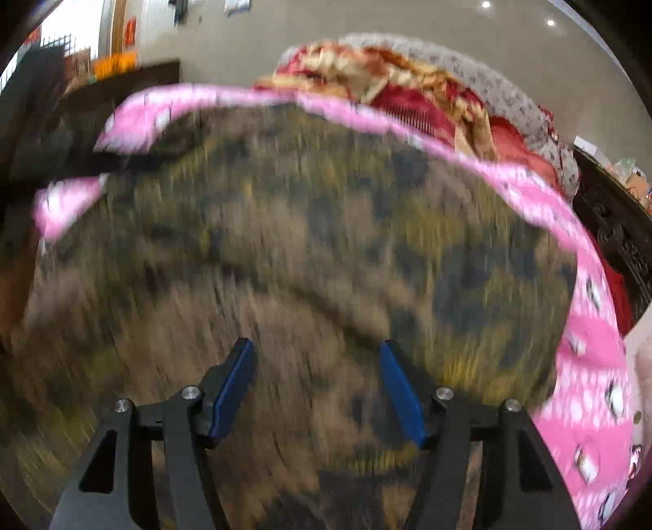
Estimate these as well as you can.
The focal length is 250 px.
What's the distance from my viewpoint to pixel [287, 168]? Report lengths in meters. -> 0.214 m
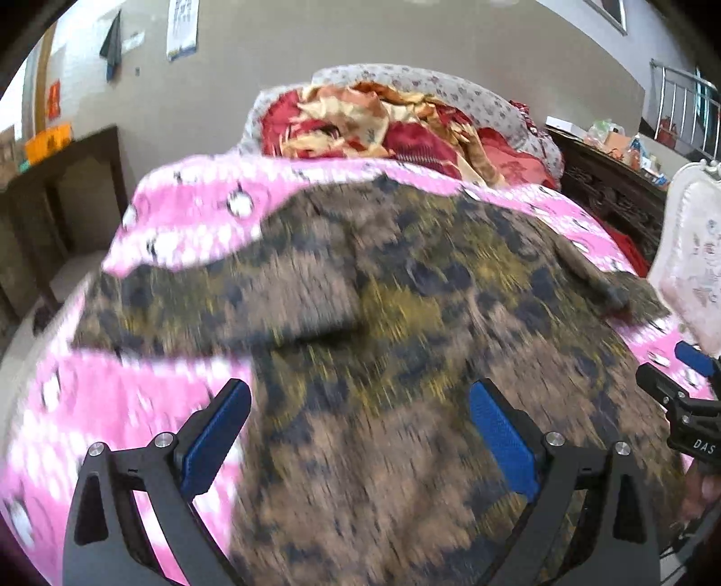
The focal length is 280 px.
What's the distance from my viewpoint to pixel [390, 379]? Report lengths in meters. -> 0.208 m
